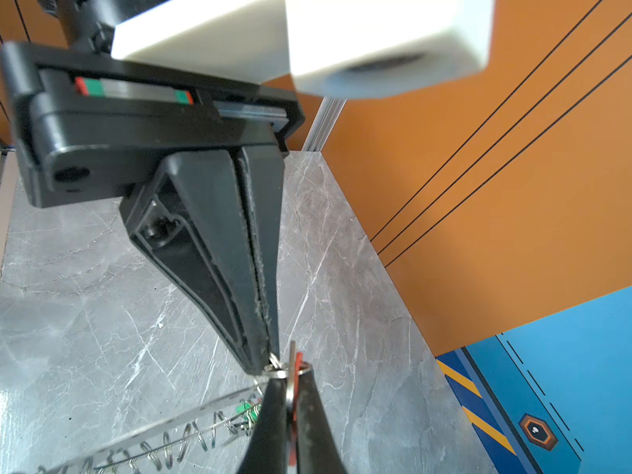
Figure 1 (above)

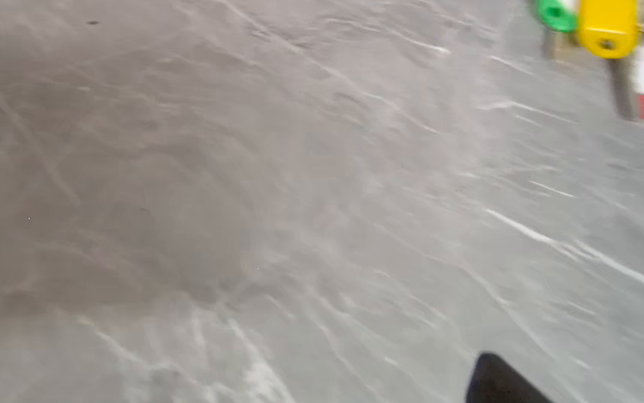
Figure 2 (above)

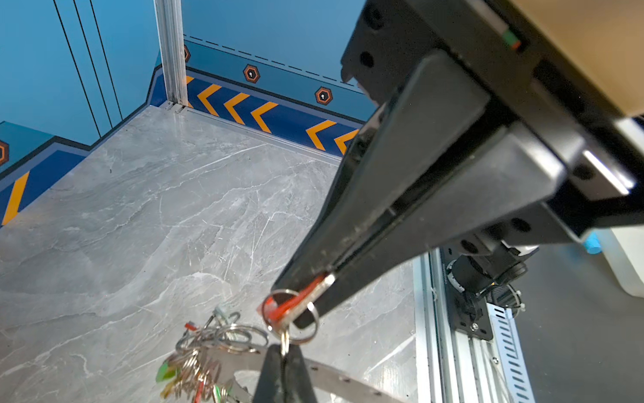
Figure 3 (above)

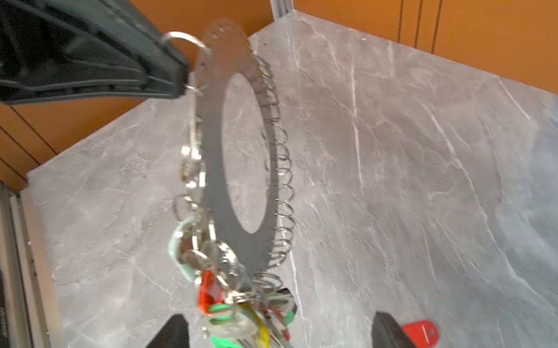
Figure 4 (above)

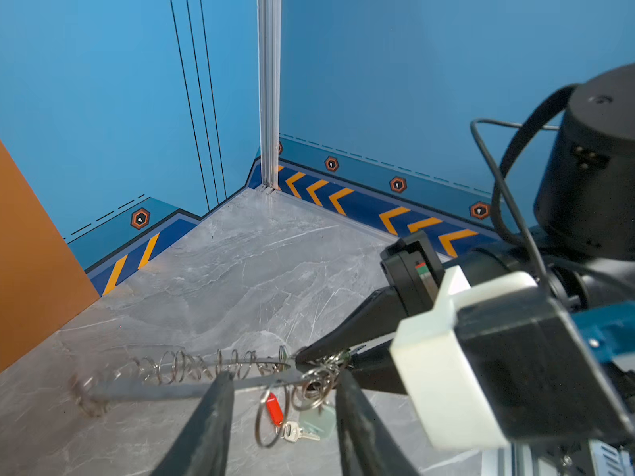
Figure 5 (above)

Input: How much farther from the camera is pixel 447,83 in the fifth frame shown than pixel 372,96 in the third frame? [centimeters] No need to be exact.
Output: 46 cm
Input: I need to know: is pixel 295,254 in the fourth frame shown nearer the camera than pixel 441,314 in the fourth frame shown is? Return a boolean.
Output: false
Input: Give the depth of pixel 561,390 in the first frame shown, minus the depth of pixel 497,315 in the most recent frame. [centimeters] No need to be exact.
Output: 36 cm
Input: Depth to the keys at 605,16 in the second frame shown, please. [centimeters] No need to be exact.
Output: ~25 cm
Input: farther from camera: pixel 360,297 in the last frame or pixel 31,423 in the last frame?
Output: pixel 360,297 in the last frame
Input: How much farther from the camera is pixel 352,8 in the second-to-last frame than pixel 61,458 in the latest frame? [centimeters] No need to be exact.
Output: 32 cm
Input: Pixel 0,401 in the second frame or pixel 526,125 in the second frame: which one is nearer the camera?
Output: pixel 0,401 in the second frame
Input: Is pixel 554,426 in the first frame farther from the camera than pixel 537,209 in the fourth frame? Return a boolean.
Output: true
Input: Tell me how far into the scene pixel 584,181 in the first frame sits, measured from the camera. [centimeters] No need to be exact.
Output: ~39 cm
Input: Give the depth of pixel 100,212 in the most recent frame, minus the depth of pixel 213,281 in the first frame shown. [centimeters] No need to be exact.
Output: 34 cm
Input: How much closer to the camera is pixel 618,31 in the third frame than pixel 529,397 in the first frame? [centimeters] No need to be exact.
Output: 39 cm
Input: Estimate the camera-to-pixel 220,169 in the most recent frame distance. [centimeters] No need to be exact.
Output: ~71 cm
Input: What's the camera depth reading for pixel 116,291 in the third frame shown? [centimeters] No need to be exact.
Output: ~41 cm
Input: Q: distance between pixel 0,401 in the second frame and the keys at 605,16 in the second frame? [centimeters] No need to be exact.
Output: ~29 cm
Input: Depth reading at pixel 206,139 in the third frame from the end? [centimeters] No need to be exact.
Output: ~68 cm
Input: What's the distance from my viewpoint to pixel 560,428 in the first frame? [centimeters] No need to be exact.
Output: ~45 cm
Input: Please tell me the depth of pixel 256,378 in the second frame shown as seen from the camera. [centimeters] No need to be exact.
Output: ~20 cm
